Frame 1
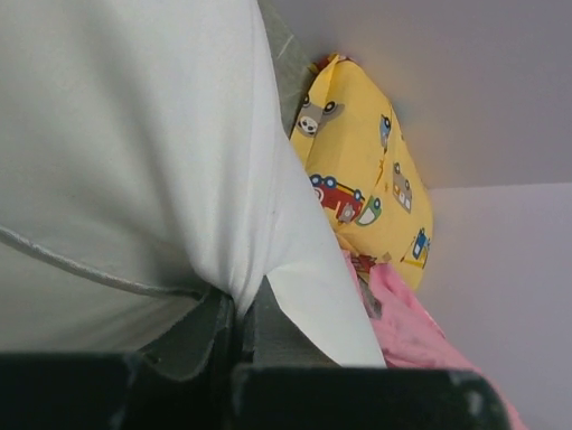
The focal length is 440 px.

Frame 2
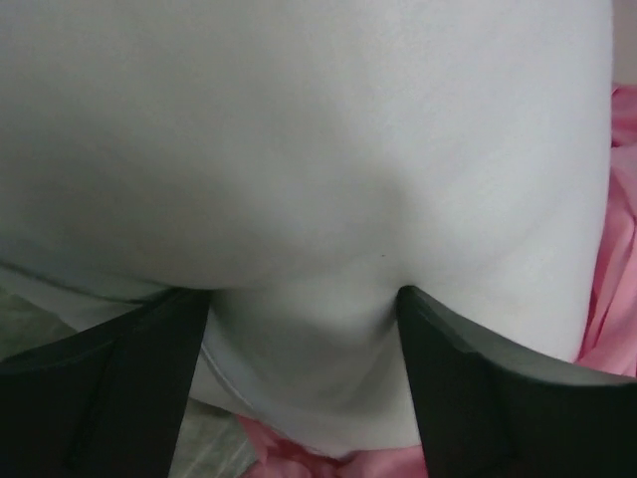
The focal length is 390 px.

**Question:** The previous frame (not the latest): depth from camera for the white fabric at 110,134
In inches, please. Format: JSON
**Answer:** {"value_in": 4.8}

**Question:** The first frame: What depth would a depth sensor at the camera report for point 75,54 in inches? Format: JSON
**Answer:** {"value_in": 4.7}

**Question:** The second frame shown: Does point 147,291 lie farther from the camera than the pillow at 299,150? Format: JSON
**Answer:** {"value": true}

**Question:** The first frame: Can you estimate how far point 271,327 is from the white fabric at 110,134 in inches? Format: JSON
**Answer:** {"value_in": 2.9}

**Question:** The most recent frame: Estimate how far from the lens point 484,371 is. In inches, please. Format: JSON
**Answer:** {"value_in": 2.8}

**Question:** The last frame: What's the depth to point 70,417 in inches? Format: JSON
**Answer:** {"value_in": 2.7}

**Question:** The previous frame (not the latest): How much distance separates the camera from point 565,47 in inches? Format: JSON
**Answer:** {"value_in": 23.5}

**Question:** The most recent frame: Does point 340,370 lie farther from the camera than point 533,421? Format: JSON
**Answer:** {"value": true}

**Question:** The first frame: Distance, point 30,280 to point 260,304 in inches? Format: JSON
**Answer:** {"value_in": 2.9}

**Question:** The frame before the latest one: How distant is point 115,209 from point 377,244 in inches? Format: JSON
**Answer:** {"value_in": 25.1}

